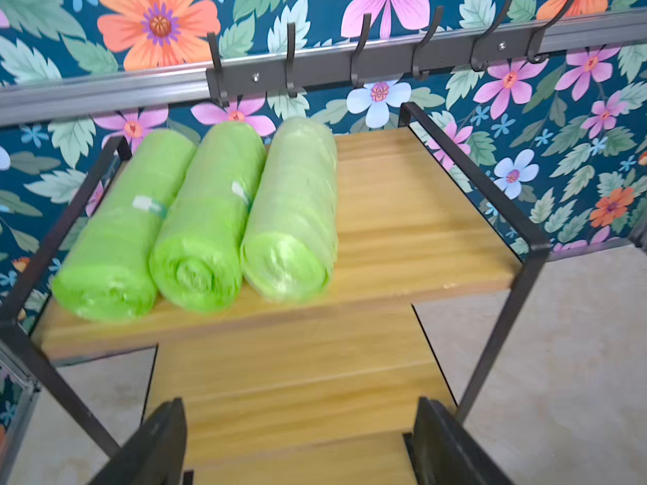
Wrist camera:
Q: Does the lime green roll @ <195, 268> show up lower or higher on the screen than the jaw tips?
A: Higher
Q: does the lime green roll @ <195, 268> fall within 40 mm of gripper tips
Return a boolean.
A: False
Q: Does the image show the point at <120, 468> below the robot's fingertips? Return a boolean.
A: True
